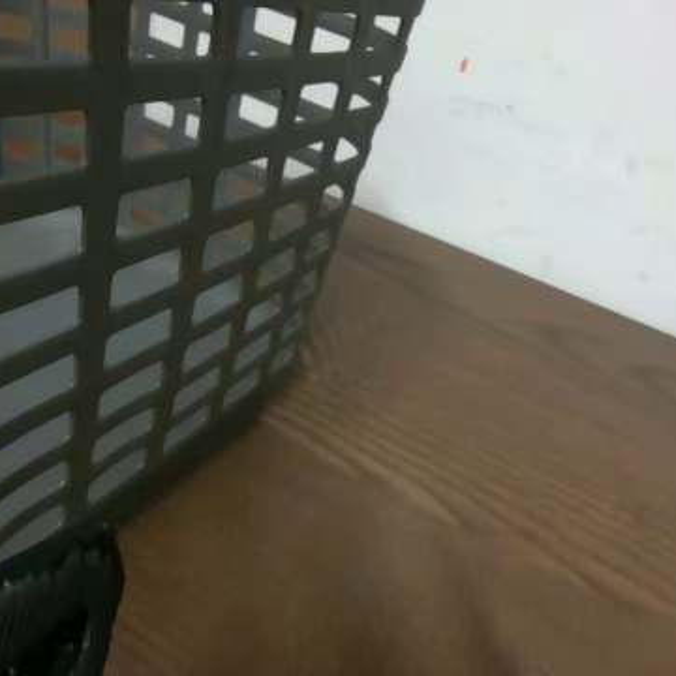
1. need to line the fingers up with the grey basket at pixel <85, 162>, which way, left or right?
Left.
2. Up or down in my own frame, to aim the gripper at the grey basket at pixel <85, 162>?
Up.
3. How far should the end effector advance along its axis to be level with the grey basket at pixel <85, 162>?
2.8 inches.
